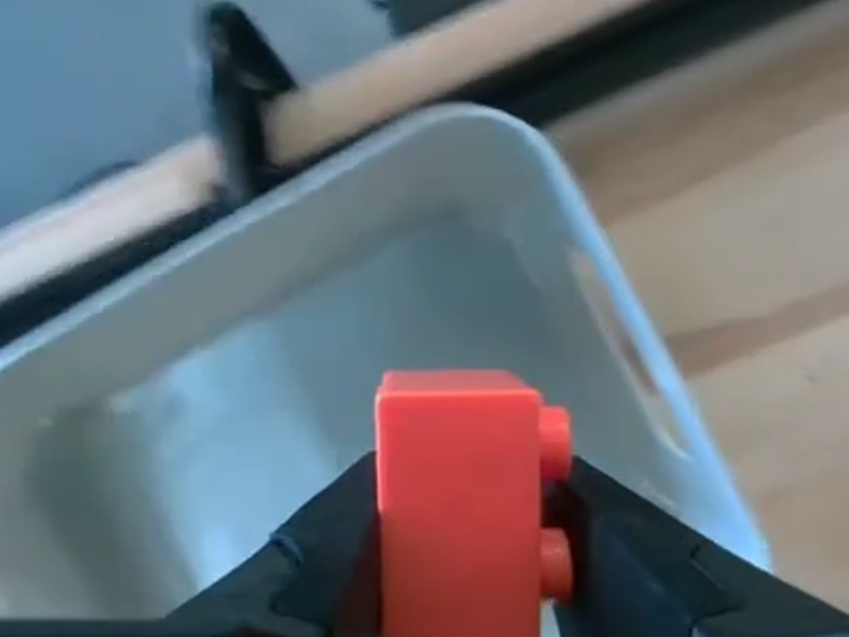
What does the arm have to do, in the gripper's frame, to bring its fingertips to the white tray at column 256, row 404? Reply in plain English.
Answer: The fingertips will meet the white tray at column 256, row 404 after a gripper-frame move of 64 mm to the left, 39 mm down and 125 mm forward.
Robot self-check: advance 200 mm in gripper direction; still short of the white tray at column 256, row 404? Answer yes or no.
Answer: No
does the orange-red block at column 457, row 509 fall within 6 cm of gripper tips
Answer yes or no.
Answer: Yes
